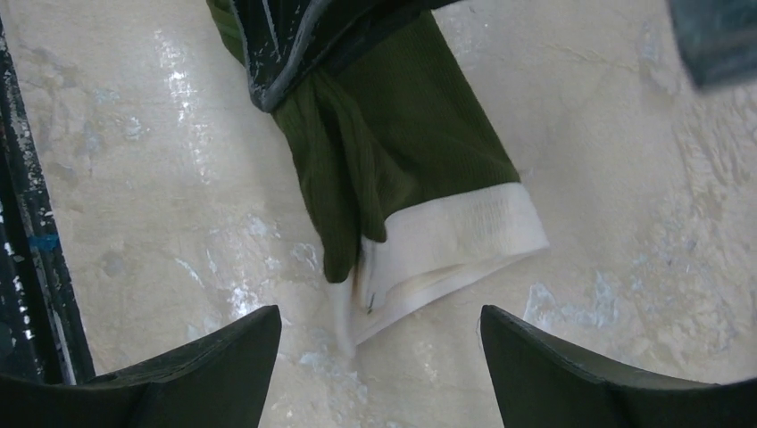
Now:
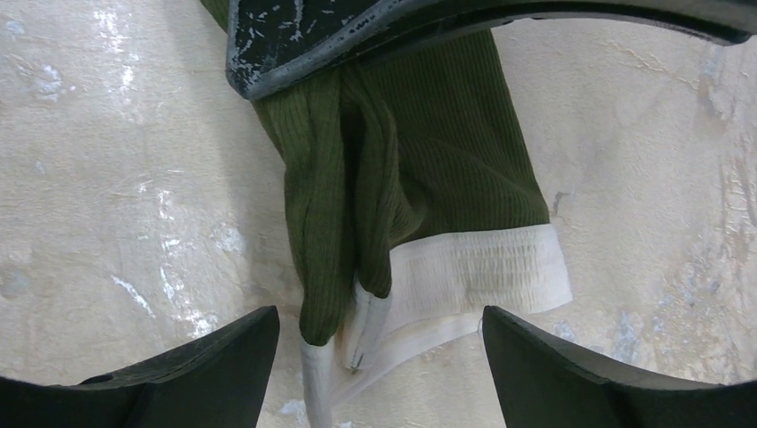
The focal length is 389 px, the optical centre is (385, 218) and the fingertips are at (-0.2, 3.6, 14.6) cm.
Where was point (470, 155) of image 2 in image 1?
[445, 135]
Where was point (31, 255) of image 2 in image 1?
[123, 245]
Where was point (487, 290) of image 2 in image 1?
[473, 240]
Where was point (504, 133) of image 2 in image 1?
[472, 119]
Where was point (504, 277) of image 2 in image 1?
[485, 228]
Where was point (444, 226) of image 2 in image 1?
[432, 193]
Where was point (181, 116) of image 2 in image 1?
[217, 140]
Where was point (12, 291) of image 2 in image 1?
[112, 271]
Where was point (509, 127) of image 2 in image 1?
[475, 113]
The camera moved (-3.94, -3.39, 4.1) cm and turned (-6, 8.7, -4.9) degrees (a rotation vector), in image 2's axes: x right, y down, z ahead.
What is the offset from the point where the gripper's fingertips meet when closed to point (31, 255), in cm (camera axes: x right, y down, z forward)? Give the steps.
Match in image 1: (123, 245)
Lens distortion: small
Without the rotation = (123, 245) rotated by (6, -8.7, 4.9) degrees = (26, 177)
Shift in y = 177 − 255 = -78 px
Pixels from centre = 177 − 218 = -41 px
Depth = (focal length × move down − pixels from centre × move ahead) ÷ shift = (389 × (-3.39) − (-41) × 4.1) ÷ (-78) = (-1318.71 − (-168.1)) ÷ (-78) = -1150.61 ÷ (-78) = 14.8 cm
Right of the camera ≈ -13.7 cm
Down from the camera ≈ 1.4 cm
Offset = (right, down, depth) − fingertips = (-13.7, 1.4, 14.8) − (-0.2, 3.6, 14.6) = (-13.5, -2.2, 0.2) cm
Would the fingertips close on that exact spot? no
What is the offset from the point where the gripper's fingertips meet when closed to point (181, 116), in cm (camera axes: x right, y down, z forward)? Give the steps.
Match in image 1: (217, 140)
Lens distortion: small
Without the rotation = (217, 140) rotated by (6, -8.7, 4.9) degrees = (145, 69)
Shift in y = 69 − 116 = -47 px
Pixels from centre = 69 − 218 = -149 px
Depth = (focal length × move down − pixels from centre × move ahead) ÷ shift = (389 × (-3.39) − (-149) × 4.1) ÷ (-47) = (-1318.71 − (-610.9)) ÷ (-47) = -707.81 ÷ (-47) = 15.1 cm
Right of the camera = (x − centre x) × depth ÷ focal length = (181 − 385) × 15.1 ÷ 389 = -7.9 cm
Down from the camera = (y − centre y) × depth ÷ focal length = (116 − 218) × 15.1 ÷ 389 = -4.0 cm
Offset = (right, down, depth) − fingertips = (-7.9, -4.0, 15.1) − (-0.2, 3.6, 14.6) = (-7.7, -7.6, 0.5) cm
Would the fingertips close on that exact spot? no
